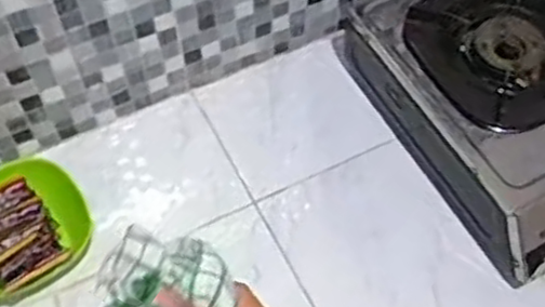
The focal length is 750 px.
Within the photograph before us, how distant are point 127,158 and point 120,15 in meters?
0.171

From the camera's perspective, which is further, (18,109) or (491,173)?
(18,109)

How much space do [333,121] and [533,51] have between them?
0.883ft

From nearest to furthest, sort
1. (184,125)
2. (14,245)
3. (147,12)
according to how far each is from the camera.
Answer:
(14,245)
(147,12)
(184,125)

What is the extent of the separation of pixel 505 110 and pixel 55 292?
0.526m

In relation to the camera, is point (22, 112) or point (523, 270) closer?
point (523, 270)

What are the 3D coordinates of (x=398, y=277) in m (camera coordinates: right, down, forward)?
(0.138, 0.135, 0.814)

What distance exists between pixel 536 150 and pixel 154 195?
43.4 centimetres

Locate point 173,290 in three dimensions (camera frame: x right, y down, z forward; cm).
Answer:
(-5.2, 7.3, 40.1)

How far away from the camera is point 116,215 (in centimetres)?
85.2

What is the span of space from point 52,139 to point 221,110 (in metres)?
0.210

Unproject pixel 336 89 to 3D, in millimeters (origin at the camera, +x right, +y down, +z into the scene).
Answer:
(85, -85, 986)

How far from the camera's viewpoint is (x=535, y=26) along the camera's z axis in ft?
2.838

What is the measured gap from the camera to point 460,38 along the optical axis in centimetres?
85.1

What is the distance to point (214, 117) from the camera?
0.953 m

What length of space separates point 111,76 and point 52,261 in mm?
231

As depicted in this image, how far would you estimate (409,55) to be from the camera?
2.802 ft

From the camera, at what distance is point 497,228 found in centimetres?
78.3

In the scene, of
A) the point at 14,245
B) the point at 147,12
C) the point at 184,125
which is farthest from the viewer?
the point at 184,125

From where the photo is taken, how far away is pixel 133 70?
90.4 cm

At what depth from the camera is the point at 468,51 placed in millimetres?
847

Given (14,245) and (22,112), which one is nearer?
(14,245)

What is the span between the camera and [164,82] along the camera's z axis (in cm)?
94.3
